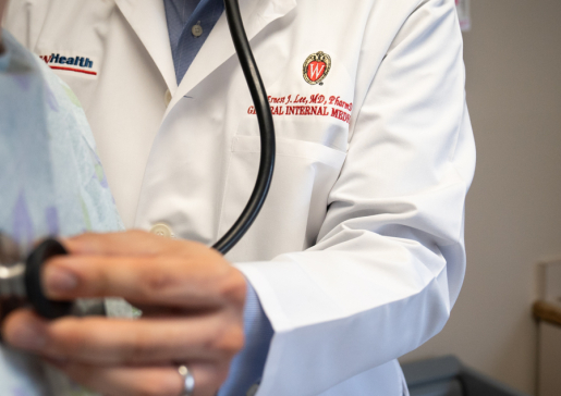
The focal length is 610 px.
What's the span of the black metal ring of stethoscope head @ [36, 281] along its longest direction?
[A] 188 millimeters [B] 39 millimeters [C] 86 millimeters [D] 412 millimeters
[B] 39 millimeters
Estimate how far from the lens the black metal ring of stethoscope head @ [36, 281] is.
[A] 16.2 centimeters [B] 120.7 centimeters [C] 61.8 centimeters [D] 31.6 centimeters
[D] 31.6 centimeters
